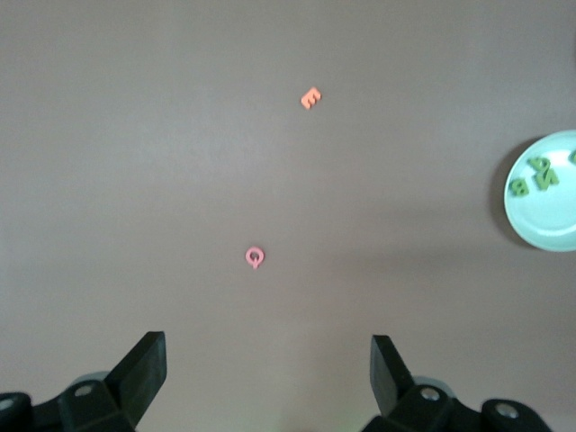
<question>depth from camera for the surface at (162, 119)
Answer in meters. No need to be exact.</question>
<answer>Somewhere near 0.63 meters.</answer>
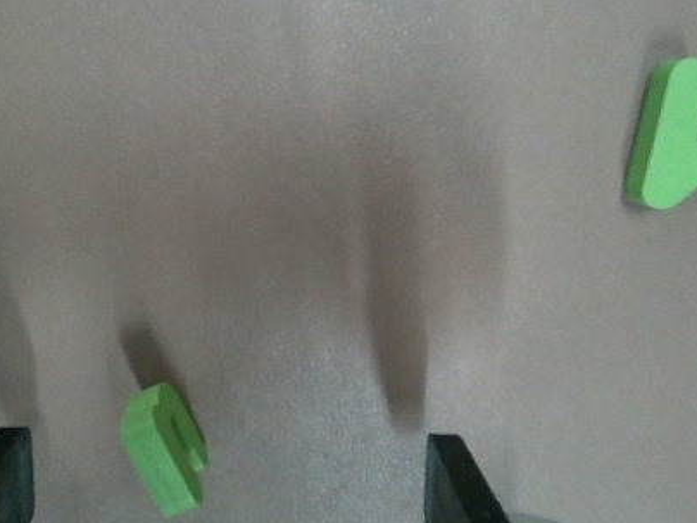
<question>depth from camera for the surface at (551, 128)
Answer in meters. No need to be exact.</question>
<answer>Somewhere near 0.15 meters.</answer>
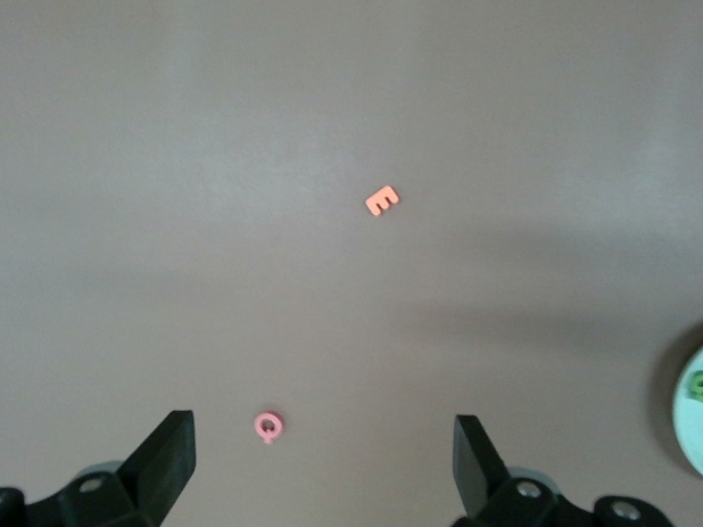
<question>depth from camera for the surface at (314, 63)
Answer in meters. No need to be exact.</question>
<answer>Somewhere near 0.48 meters.</answer>
